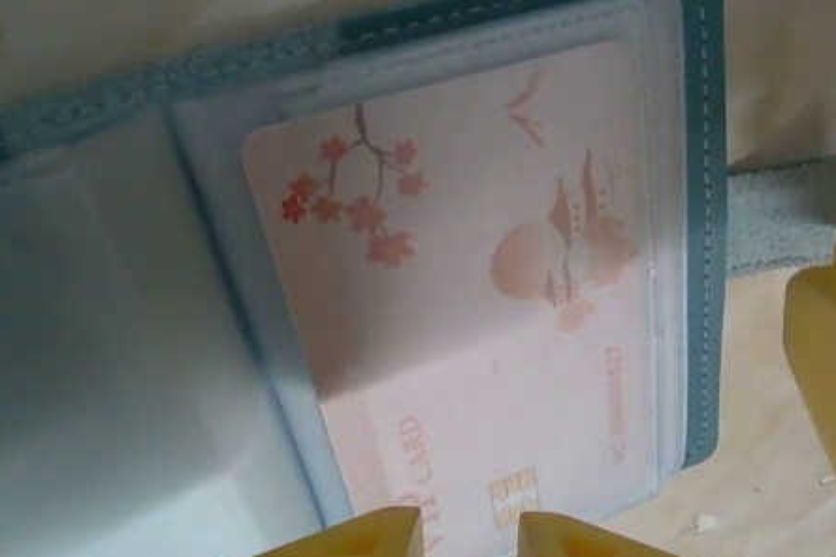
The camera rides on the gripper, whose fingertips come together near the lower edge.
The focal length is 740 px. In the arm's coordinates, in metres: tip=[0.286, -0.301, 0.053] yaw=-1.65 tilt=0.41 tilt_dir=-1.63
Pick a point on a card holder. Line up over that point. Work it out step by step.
Card holder: at (705, 194)
Going straight down, the gripper lands at: (403, 425)
Offset right in the image: about 0.057 m
Offset up in the image: about 0.030 m
Image right, in the arm's axes = (cos(yaw), sin(yaw)) = (cos(-1.65), sin(-1.65)) = (-0.079, -0.997)
Image up, in the arm's axes = (-sin(yaw), cos(yaw)) = (0.997, -0.079)
Move = offset right * image right + offset up * image up = 0.057 * (-0.079, -0.997) + 0.030 * (0.997, -0.079) = (0.025, -0.059) m
Target = tip + move = (0.286, -0.301) + (0.025, -0.059) = (0.311, -0.360) m
Distance to move = sqrt(0.025^2 + (-0.059)^2) = 0.064 m
Lined up before moving (within 0.02 m)? 0.064 >= 0.02, so no
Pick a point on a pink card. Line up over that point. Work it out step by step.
Pink card: at (479, 307)
Going straight down, the gripper lands at: (403, 425)
Offset right in the image: about 0.014 m
Offset up in the image: about 0.018 m
Image right, in the arm's axes = (cos(yaw), sin(yaw)) = (cos(-1.65), sin(-1.65)) = (-0.079, -0.997)
Image up, in the arm's axes = (-sin(yaw), cos(yaw)) = (0.997, -0.079)
Move = offset right * image right + offset up * image up = 0.014 * (-0.079, -0.997) + 0.018 * (0.997, -0.079) = (0.017, -0.015) m
Target = tip + move = (0.286, -0.301) + (0.017, -0.015) = (0.303, -0.316) m
Distance to move = sqrt(0.017^2 + (-0.015)^2) = 0.023 m
Lined up before moving (within 0.02 m)? 0.023 >= 0.02, so no
